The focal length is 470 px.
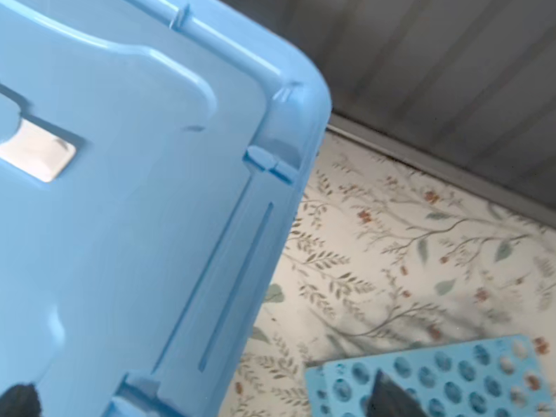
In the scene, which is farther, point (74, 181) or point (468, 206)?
point (468, 206)

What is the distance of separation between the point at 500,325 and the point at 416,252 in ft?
0.346

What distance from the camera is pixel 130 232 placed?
0.570 feet

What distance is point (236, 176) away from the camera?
0.660ft

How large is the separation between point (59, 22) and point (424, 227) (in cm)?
47.2

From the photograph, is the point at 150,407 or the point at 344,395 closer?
the point at 150,407

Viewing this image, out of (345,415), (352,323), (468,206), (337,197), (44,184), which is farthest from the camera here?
(468,206)

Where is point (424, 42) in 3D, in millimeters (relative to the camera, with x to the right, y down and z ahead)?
(147, -163, 499)

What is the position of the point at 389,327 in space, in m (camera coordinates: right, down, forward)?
(0.107, 0.109, 0.525)

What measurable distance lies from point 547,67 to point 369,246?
0.240 metres

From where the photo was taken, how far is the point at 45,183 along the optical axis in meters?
0.169

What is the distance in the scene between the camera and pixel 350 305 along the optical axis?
20.49 inches

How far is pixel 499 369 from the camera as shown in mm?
477

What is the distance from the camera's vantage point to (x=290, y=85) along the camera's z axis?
23.6cm

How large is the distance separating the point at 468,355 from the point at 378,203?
17.0 centimetres

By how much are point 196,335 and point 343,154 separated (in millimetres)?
445

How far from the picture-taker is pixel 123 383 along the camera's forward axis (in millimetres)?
152

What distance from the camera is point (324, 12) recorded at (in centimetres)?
49.9

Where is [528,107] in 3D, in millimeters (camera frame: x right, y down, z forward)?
(260, -105, 539)

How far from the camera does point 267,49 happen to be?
234 mm

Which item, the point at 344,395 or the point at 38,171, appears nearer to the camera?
the point at 38,171

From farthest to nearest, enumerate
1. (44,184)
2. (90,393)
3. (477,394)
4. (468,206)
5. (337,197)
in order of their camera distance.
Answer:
(468,206), (337,197), (477,394), (44,184), (90,393)

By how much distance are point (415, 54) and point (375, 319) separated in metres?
0.263
